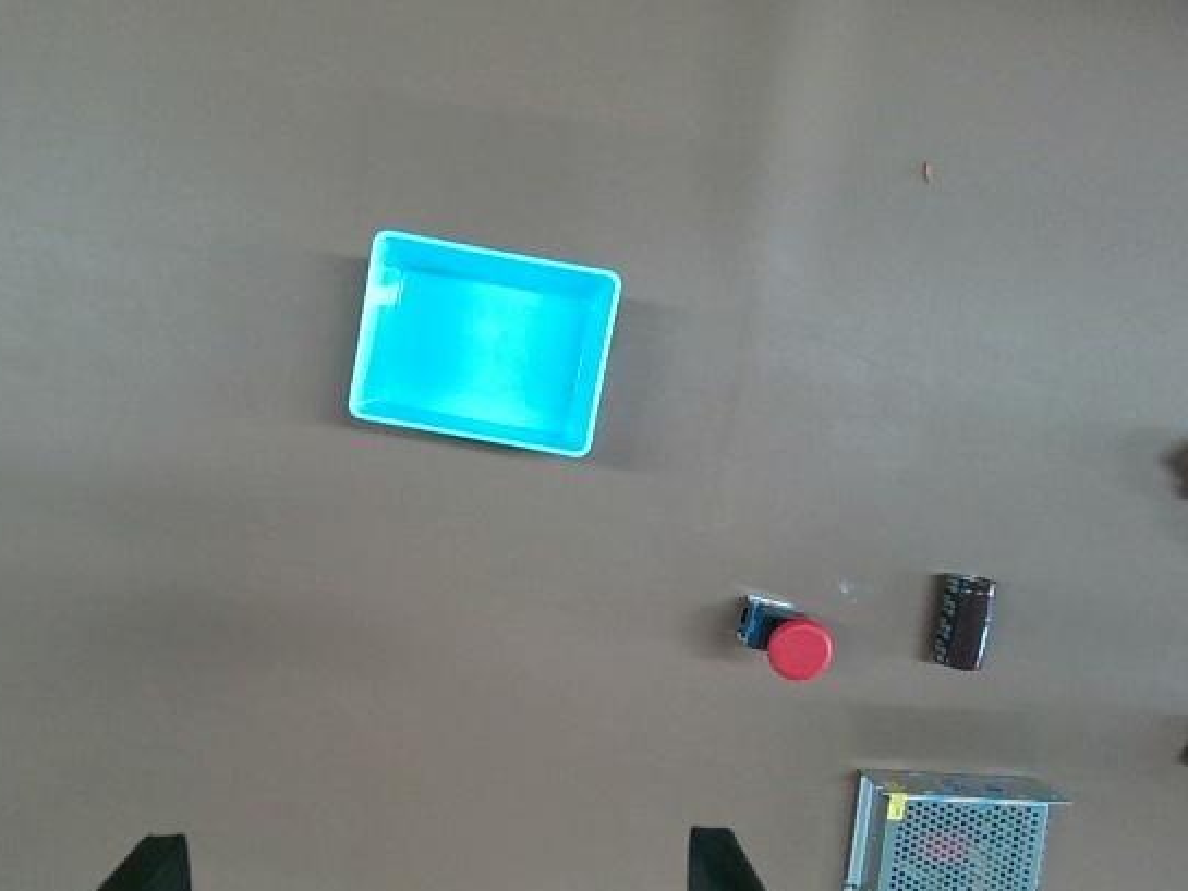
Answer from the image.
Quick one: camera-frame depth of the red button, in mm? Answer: 509
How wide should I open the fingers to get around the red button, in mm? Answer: 38
